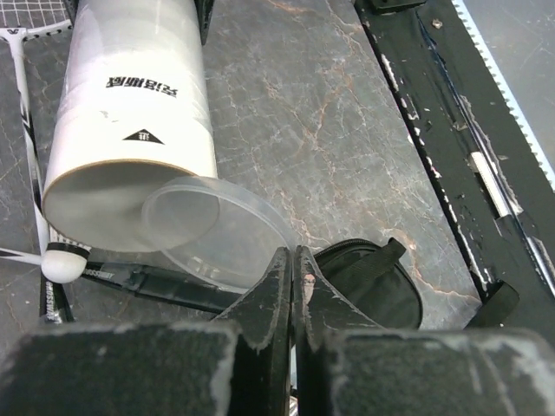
- If I drew a straight line from the spot at pixel 300,254 to the spot at pixel 442,100, how long would it be?
A. 326 millimetres
B. 227 millimetres
C. 158 millimetres
- A
- From the camera, how far is the spot at pixel 379,96?
A. 1079 millimetres
B. 379 millimetres
C. 761 millimetres
D. 537 millimetres
- B
- closest to cam between the spot at pixel 300,254 and the spot at pixel 199,309?
A. the spot at pixel 199,309
B. the spot at pixel 300,254
- B
